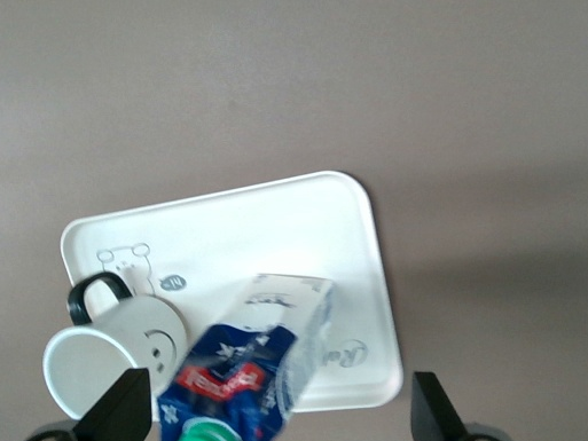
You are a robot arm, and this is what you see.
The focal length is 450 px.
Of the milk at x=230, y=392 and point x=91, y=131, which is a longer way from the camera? point x=91, y=131
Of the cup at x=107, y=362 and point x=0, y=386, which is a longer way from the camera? point x=0, y=386
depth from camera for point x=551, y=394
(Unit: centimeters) 36.9 centimeters
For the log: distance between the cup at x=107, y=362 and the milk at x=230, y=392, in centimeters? 25.3 centimeters
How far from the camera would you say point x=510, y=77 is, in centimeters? 32.2 centimeters
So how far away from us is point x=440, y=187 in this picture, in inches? 13.9 inches
